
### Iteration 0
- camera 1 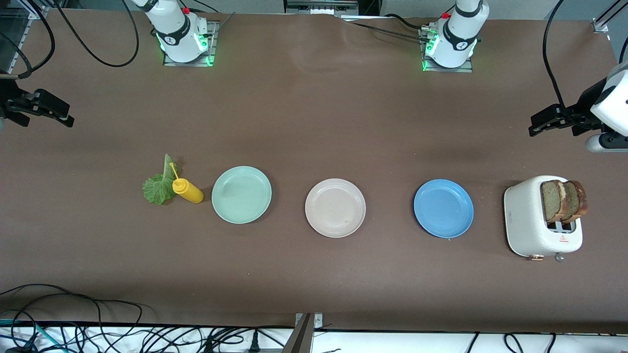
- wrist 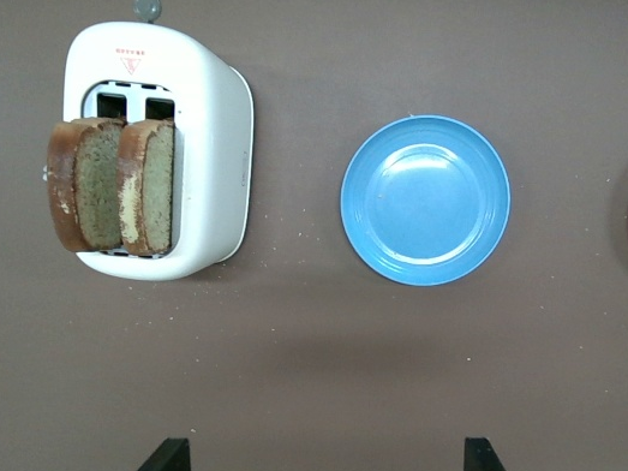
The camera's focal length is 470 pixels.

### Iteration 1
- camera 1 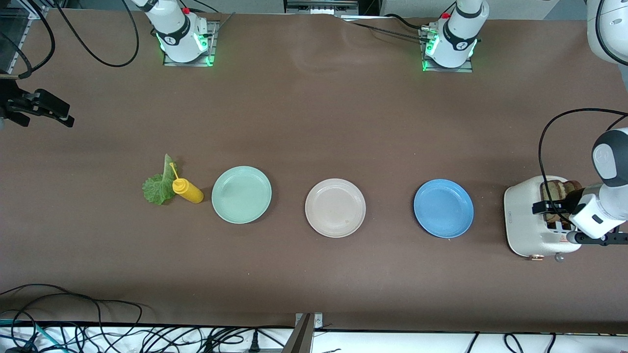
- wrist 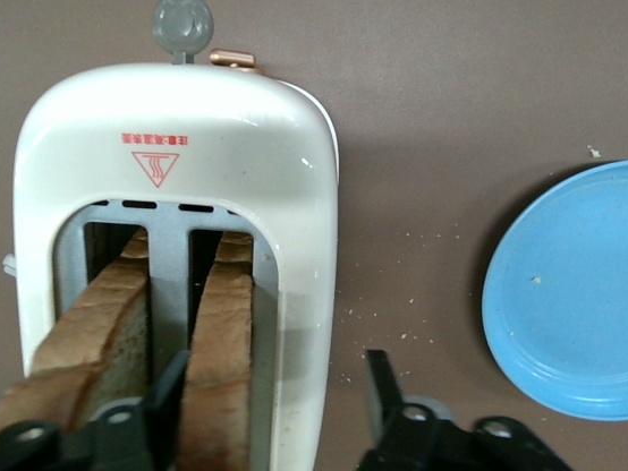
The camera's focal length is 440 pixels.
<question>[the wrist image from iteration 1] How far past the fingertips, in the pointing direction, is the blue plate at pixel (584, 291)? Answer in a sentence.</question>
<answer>The approach depth from the fingertips to the blue plate at pixel (584, 291) is about 6.4 inches.</answer>
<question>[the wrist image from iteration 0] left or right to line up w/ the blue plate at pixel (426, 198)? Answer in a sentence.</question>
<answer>Measured against the claw, the blue plate at pixel (426, 198) lies right.</answer>
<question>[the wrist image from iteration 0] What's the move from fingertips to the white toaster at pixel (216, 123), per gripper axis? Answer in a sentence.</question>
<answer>In the end effector's own frame, reaching the white toaster at pixel (216, 123) takes a move of 4.6 inches left, 6.8 inches up and 10.4 inches forward.</answer>
